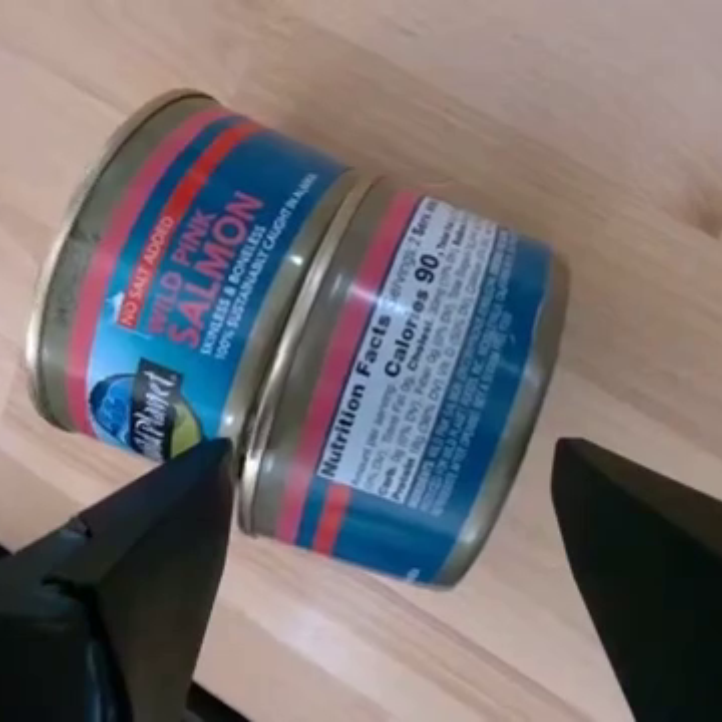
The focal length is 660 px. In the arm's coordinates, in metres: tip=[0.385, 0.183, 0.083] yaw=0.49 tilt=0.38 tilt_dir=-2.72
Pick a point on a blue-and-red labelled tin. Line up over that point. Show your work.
Blue-and-red labelled tin: pixel (209, 197)
Where the gripper would land: (402, 462)
Error right in the picture ≈ -0.041 m
Error up in the picture ≈ 0.042 m
Picture right, in the arm's axes = (cos(yaw), sin(yaw)) = (cos(0.49), sin(0.49)) = (0.882, 0.471)
Picture up, in the arm's axes = (-sin(yaw), cos(yaw)) = (-0.471, 0.882)
Move = error right × picture right + error up × picture up = -0.041 × (0.882, 0.471) + 0.042 × (-0.471, 0.882) = (-0.056, 0.018) m
New position = tip + move = (0.385, 0.183) + (-0.056, 0.018) = (0.329, 0.201) m
Length of the move = √((-0.056)² + 0.018²) = 0.059 m
Lined up before moving (within 0.02 m)? 0.059 ≥ 0.02, so no
